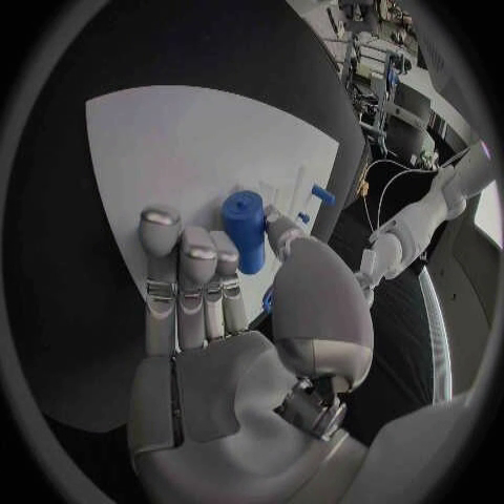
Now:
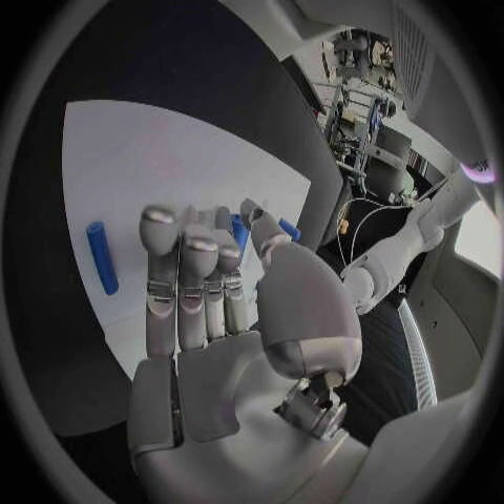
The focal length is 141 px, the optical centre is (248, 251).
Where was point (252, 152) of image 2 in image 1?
[286, 117]
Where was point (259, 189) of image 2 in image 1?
[293, 155]
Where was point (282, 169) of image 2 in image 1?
[313, 133]
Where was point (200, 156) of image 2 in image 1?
[236, 125]
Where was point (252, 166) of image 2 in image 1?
[286, 131]
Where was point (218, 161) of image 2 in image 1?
[255, 128]
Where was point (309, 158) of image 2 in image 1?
[335, 119]
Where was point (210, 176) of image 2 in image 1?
[247, 145]
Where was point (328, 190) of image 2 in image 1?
[352, 152]
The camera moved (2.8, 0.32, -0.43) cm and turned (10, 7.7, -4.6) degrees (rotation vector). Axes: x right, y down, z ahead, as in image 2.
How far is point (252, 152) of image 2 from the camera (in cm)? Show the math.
In image 1: (286, 117)
Lens distortion: too large to triangulate
Depth ≈ 16.0 cm
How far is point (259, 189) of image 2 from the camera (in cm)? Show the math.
In image 1: (293, 155)
Lens distortion: too large to triangulate
Depth ≈ 19.8 cm
